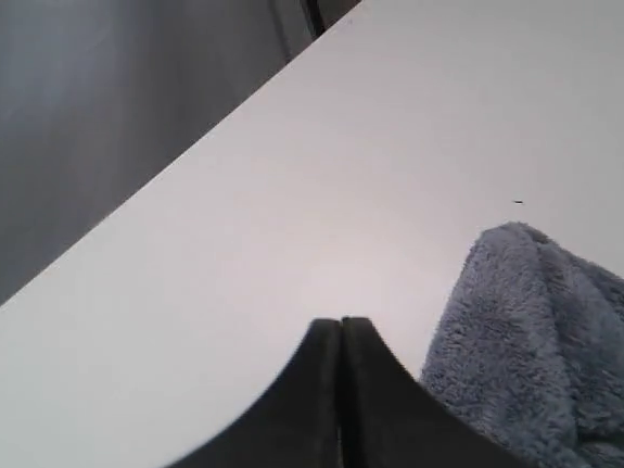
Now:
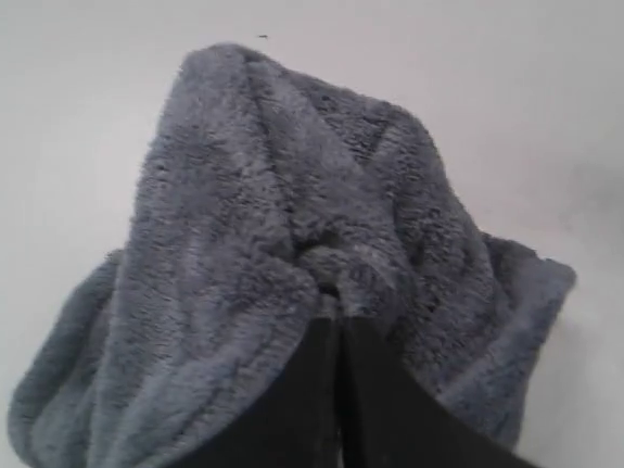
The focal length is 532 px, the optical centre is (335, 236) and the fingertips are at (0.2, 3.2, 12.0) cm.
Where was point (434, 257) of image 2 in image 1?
out of view
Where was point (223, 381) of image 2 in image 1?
out of view
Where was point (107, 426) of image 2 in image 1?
out of view
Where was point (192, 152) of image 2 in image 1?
[491, 325]
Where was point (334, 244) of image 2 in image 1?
out of view
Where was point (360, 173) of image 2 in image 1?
out of view
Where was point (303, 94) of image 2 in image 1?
[593, 283]
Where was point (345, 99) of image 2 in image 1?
out of view
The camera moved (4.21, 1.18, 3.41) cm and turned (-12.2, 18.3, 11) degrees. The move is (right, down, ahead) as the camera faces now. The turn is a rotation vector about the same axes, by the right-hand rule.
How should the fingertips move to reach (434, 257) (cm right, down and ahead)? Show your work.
Match in image 1: out of view, so can't triangulate
Estimated depth ≈ 19.3 cm
Right of the camera = (x - centre x) · depth / focal length = (434 - 335) · 19.3 / 532 = 3.6 cm
Down from the camera = (y - centre y) · depth / focal length = (257 - 236) · 19.3 / 532 = 0.8 cm
From the fingertips = (right, down, depth) - fingertips = (3.6, 0.8, 19.3) - (0.2, 3.2, 12.0) = (3.4, -2.4, 7.3) cm
Is that point where the fingertips would close? no
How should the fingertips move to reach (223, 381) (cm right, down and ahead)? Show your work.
Match in image 1: out of view, so can't triangulate
Estimated depth ≈ 14.9 cm
Right of the camera = (x - centre x) · depth / focal length = (223 - 335) · 14.9 / 532 = -3.1 cm
Down from the camera = (y - centre y) · depth / focal length = (381 - 236) · 14.9 / 532 = 4.1 cm
From the fingertips = (right, down, depth) - fingertips = (-3.1, 4.1, 14.9) - (0.2, 3.2, 12.0) = (-3.3, 0.9, 2.9) cm
Is that point where the fingertips would close? no
